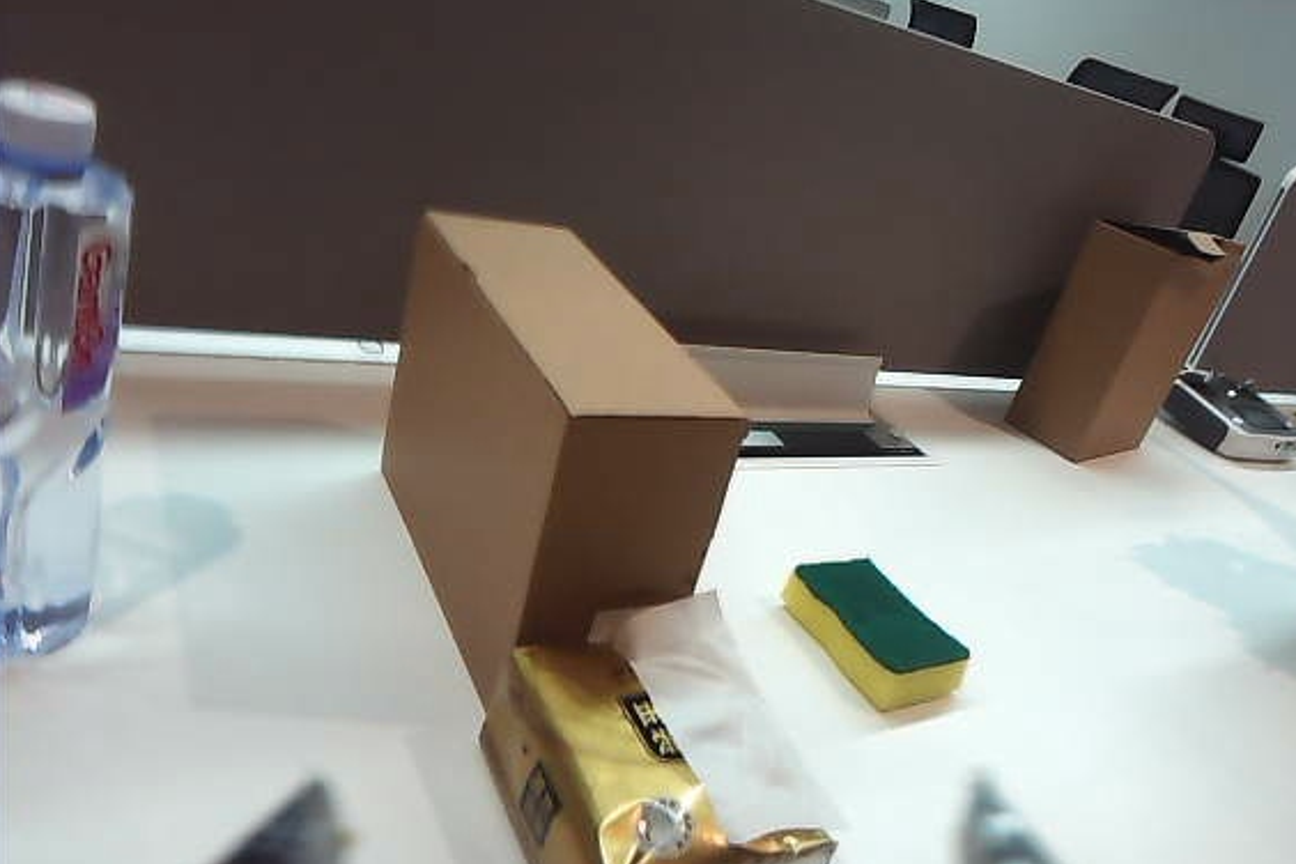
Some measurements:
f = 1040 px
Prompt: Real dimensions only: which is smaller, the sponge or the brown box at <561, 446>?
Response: the sponge

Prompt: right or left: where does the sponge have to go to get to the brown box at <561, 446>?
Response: left

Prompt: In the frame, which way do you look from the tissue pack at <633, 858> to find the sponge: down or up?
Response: up

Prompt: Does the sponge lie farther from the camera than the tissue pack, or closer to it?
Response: farther

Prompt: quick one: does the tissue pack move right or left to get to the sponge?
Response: right

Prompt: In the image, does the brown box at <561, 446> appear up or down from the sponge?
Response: up

